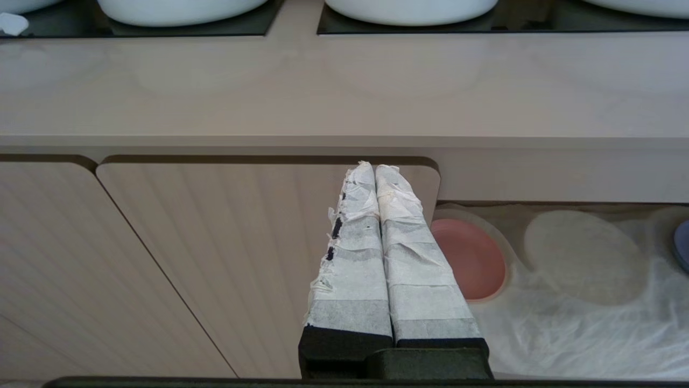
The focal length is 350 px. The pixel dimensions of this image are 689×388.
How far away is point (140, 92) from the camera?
17.16 inches

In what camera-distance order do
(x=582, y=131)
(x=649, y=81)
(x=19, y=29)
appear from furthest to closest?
(x=19, y=29), (x=649, y=81), (x=582, y=131)

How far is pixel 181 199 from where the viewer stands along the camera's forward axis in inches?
16.54

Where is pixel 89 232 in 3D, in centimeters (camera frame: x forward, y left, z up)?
(48.0, 35.7, -5.0)

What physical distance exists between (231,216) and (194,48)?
10.83 inches

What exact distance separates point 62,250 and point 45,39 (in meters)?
0.35

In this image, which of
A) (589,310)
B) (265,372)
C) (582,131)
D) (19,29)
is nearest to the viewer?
(582,131)

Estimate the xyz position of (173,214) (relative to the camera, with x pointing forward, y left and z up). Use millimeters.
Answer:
(440, 219, -23)

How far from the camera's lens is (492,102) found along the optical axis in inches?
15.39

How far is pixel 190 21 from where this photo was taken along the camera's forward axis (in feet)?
1.87

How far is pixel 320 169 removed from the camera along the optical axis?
0.38 m

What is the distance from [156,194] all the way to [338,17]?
40.9 cm

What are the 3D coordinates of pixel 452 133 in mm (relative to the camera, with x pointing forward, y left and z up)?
(349, -106, 63)

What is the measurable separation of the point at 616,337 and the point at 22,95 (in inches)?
41.12

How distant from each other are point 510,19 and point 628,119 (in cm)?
29.3

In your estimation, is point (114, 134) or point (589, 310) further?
point (589, 310)

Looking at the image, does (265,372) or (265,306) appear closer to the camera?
(265,306)

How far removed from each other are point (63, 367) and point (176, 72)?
925 mm

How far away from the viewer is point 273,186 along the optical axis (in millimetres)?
396

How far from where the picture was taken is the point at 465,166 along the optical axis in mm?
380

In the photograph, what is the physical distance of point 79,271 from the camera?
555 mm

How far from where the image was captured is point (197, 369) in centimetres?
85.6

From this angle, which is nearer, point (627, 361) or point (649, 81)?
point (649, 81)
